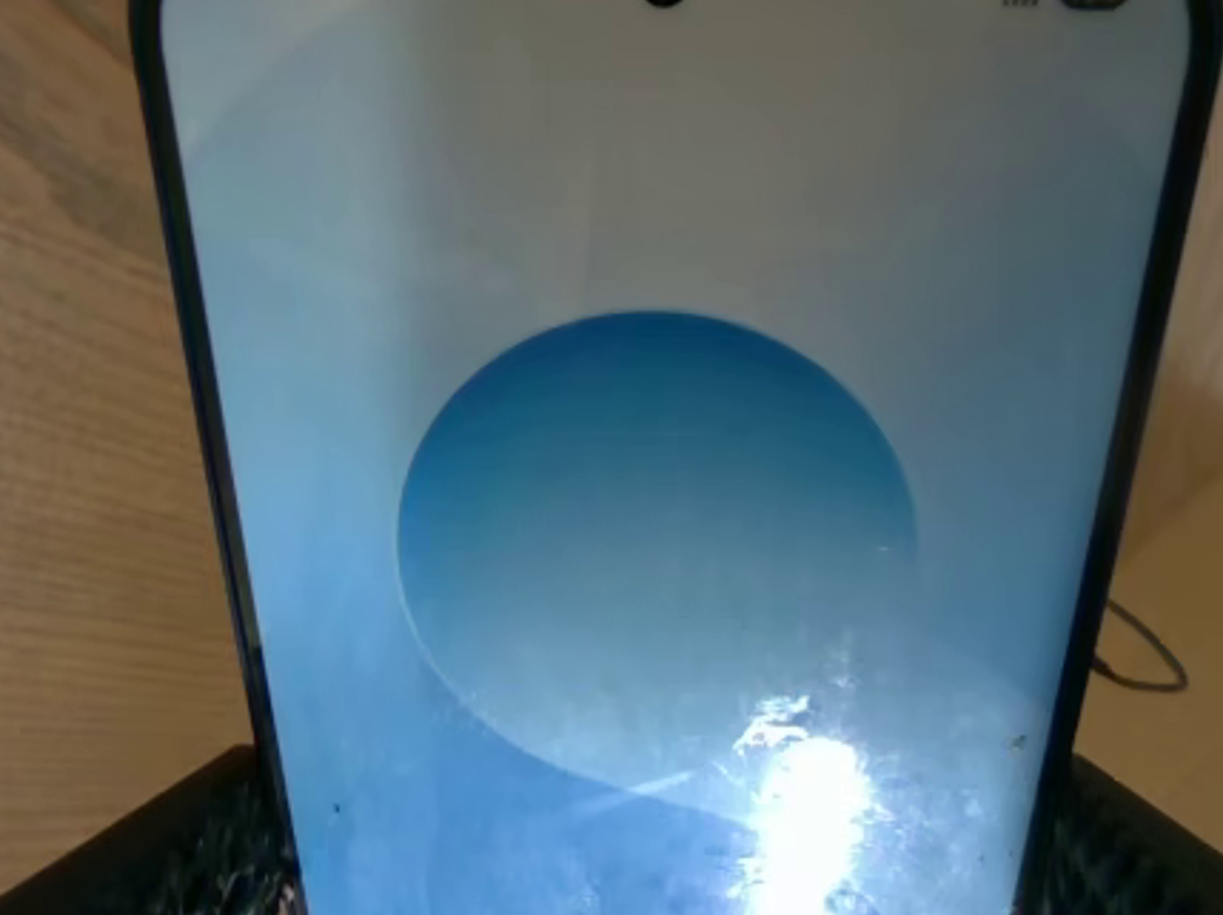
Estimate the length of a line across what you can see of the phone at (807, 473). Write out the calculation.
Actual size ≈ 7.8 cm
Edges: (212, 473), (1130, 473)
Size in pixels = 1130 - 212 = 918 px
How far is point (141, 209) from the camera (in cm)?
13.9
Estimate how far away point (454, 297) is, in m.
0.073
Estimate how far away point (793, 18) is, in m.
0.065
